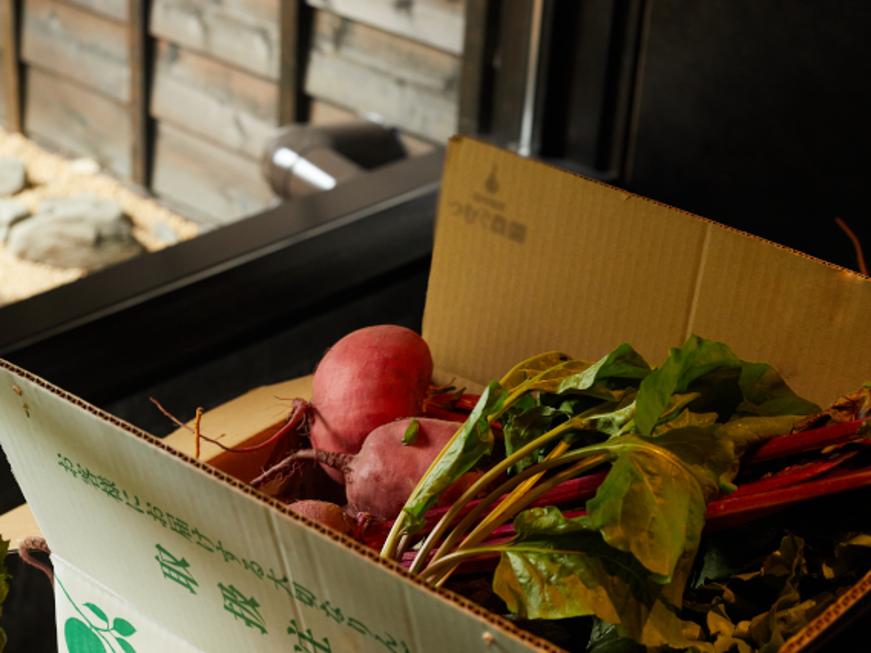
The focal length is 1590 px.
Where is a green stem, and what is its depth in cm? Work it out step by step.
Pixel: (494, 477)
Edges: (397, 557), (609, 403)
Span in the image = √((609 - 397)² + (557 - 403)²) = 262 px
Actual span ≈ 16.6 cm
Distance from the camera = focal length × actual span / span in the image = 1590 × 16.6 / 262 = 100.7 cm
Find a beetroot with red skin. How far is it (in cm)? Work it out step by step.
Pixel: (385, 466)
Edges: (252, 483), (477, 472)
Span in the image = √((477 - 252)² + (483 - 472)²) = 225 px
Actual span ≈ 15.9 cm
Distance from the camera = focal length × actual span / span in the image = 1590 × 15.9 / 225 = 112.4 cm
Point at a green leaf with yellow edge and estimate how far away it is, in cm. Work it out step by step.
Pixel: (586, 580)
Edges: (500, 547), (689, 627)
Span in the image = √((689 - 500)² + (627 - 547)²) = 205 px
Actual span ≈ 11.9 cm
Distance from the camera = focal length × actual span / span in the image = 1590 × 11.9 / 205 = 92.3 cm
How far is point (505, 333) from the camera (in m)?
1.24
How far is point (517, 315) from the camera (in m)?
1.23
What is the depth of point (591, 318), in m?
1.19
